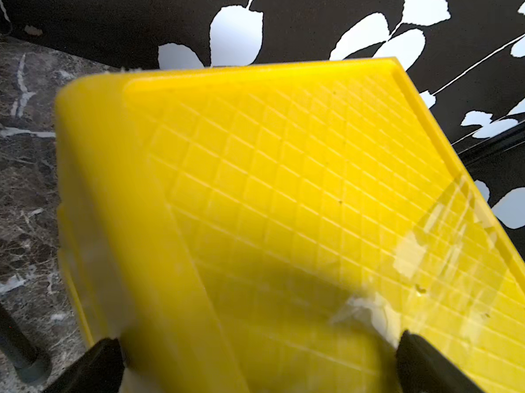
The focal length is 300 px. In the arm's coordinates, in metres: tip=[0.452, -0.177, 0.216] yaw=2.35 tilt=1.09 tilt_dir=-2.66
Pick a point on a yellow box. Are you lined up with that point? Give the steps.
Yellow box: pixel (278, 224)
Spot straight below the gripper: (255, 348)
Gap right in the picture ≈ -0.004 m
Gap up in the picture ≈ 0.031 m
Picture right, in the arm's axes = (cos(yaw), sin(yaw)) = (cos(2.35), sin(2.35)) = (-0.703, 0.711)
Picture up, in the arm's axes = (-sin(yaw), cos(yaw)) = (-0.711, -0.703)
Move = gap right · picture right + gap up · picture up = -0.004 · (-0.703, 0.711) + 0.031 · (-0.711, -0.703) = (-0.019, -0.025) m
New position = tip + move = (0.452, -0.177) + (-0.019, -0.025) = (0.433, -0.202) m
Distance to move = √((-0.019)² + (-0.025)²) = 0.031 m
Lined up (within 0.02 m)? 0.031 ≥ 0.02, so no
